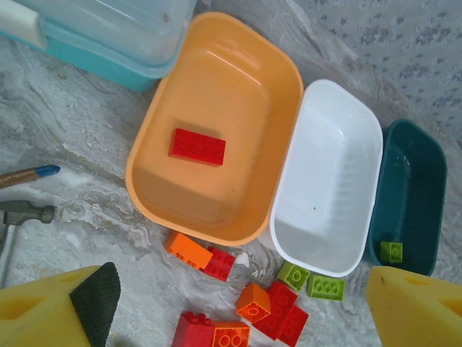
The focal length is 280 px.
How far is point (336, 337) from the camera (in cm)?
43.1
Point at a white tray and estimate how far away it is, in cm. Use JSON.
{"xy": [332, 173], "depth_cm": 45.3}
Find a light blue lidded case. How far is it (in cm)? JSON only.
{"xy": [108, 29], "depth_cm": 22.0}
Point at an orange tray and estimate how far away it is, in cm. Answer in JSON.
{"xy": [238, 94], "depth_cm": 38.8}
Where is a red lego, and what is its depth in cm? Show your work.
Location: (197, 146)
Edges: (171, 141), (223, 153)
Size in pixels = √((223 - 171)² + (153 - 141)²) = 53 px
Actual size ≈ 6.4 cm
Depth = focal length · actual size / size in pixels = 280 · 6.4 / 53 = 33.8 cm
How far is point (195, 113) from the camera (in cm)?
35.8
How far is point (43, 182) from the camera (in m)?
0.281
